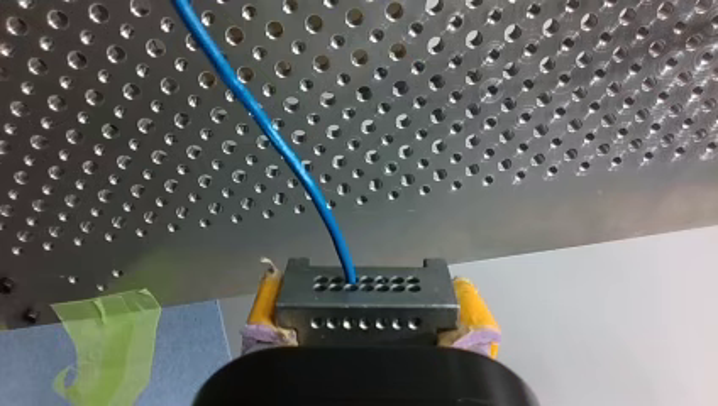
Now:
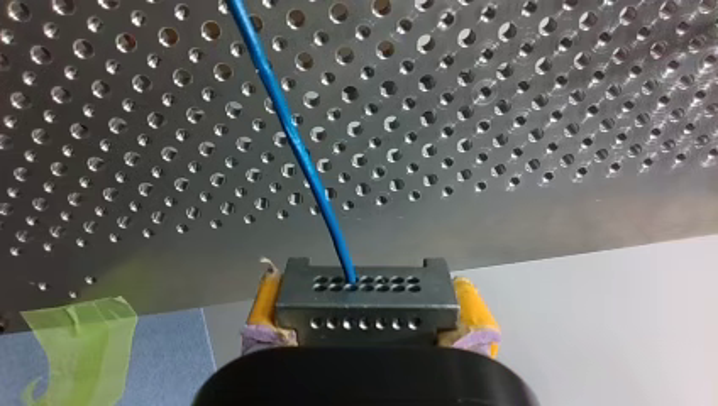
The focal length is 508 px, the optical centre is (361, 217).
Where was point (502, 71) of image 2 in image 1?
[507, 71]
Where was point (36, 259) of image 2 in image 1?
[66, 253]
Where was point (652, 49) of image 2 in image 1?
[651, 48]
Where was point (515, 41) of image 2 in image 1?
[520, 42]
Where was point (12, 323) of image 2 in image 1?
[43, 315]
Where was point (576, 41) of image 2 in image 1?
[578, 41]
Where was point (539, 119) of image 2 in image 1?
[543, 115]
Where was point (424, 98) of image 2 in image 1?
[434, 97]
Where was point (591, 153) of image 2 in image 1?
[594, 147]
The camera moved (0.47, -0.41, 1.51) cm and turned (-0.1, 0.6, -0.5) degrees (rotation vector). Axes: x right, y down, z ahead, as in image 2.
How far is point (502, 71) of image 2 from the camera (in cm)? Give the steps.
Match in image 1: (507, 71)
Lens distortion: small
Without the rotation = (507, 71) rotated by (0.1, -0.6, 0.5) degrees = (503, 72)
Parallax in x = 503 − 502 = 1 px, too small to triangulate
Depth ≈ 27.0 cm
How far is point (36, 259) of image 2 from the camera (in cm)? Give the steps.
Match in image 1: (66, 253)
Lens distortion: small
Without the rotation = (66, 253) rotated by (0.1, -0.6, 0.5) degrees = (59, 250)
Parallax in x = 59 − 36 = 23 px
Pixels from centre = 59 − 361 = -302 px
Depth = (focal length × move right − pixels from centre × move ahead) / parallax = (508 × 0.47 − (-302) × 1.51) / 23 = (238.76 − (-456.02)) / 23 = 694.78 / 23 = 30.2 cm
